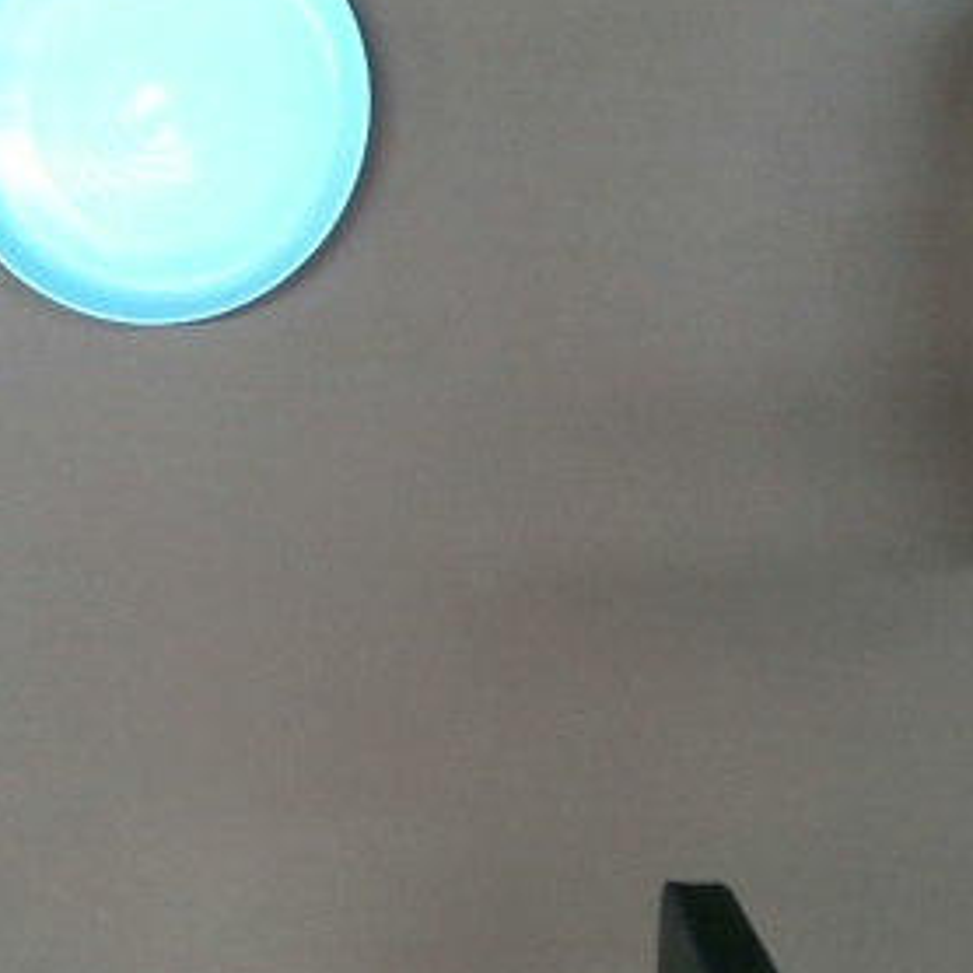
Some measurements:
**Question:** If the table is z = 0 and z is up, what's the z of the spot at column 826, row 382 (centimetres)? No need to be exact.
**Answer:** 0 centimeters

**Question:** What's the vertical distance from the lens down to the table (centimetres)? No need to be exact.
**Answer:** 60 centimeters

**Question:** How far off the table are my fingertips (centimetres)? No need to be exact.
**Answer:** 45 centimeters

